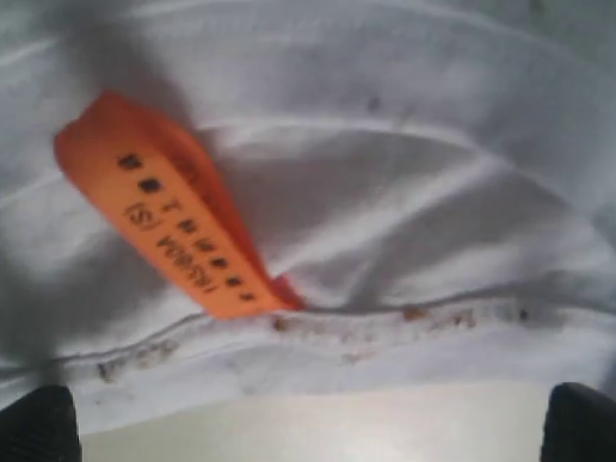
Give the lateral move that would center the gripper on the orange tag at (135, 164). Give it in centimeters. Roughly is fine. left: 3 cm
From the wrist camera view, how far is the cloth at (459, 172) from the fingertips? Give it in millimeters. 59 mm
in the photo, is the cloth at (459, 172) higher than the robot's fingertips yes
